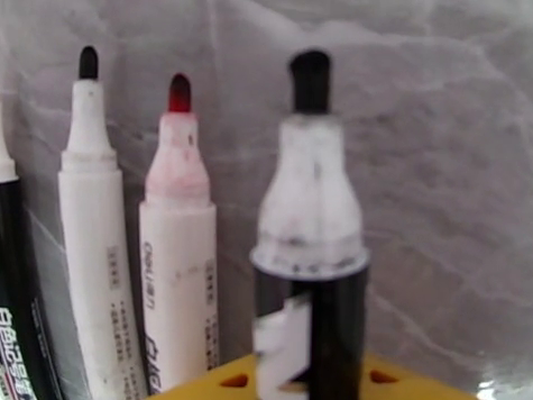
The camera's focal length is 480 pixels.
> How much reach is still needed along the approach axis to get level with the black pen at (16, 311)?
Approx. 0.6 cm.
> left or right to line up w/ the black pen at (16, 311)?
Left.
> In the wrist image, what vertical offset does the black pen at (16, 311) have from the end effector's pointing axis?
0.3 cm up.
